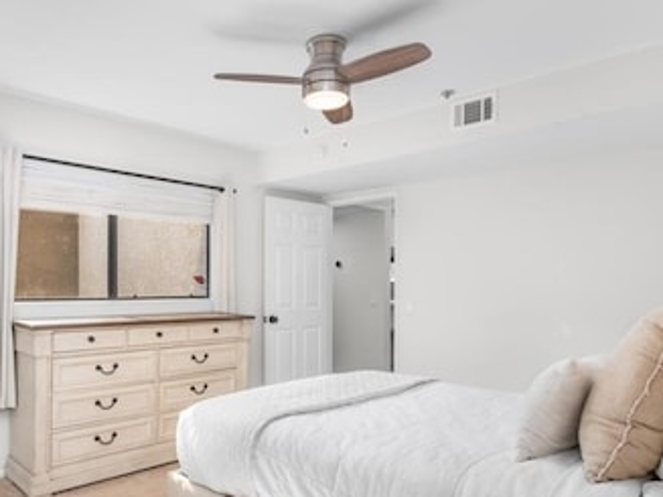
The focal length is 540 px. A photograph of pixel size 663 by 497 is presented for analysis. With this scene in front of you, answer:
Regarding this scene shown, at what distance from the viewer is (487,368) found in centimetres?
453

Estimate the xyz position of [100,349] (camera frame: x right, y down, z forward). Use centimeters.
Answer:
(-153, 67, 336)

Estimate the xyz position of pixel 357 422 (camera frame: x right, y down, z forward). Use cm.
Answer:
(10, 72, 216)

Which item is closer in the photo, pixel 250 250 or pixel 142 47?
pixel 142 47

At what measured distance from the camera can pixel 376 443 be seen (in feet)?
6.28

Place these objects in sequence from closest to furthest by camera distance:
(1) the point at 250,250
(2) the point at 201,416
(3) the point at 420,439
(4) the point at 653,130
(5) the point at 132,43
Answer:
(3) the point at 420,439 → (2) the point at 201,416 → (5) the point at 132,43 → (4) the point at 653,130 → (1) the point at 250,250

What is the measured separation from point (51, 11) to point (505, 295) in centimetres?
365

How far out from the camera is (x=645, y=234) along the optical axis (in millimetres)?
3888

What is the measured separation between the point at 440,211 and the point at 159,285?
252 cm

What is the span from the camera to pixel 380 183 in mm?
5148

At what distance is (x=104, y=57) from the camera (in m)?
3.04

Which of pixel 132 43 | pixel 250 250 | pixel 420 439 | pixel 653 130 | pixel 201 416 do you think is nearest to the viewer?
pixel 420 439

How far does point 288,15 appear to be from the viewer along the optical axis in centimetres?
265

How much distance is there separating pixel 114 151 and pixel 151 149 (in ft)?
1.09

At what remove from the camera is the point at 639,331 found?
1.61 metres

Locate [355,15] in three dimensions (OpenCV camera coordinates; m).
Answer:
(0.09, -1.08, 2.67)

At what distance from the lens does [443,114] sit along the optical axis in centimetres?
389

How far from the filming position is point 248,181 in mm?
5126

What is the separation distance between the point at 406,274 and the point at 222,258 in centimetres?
169

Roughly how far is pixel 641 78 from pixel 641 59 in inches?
3.8

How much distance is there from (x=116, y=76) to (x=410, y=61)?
1.86 meters

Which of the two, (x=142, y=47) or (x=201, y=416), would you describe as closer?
(x=201, y=416)

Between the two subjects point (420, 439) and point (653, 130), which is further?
point (653, 130)
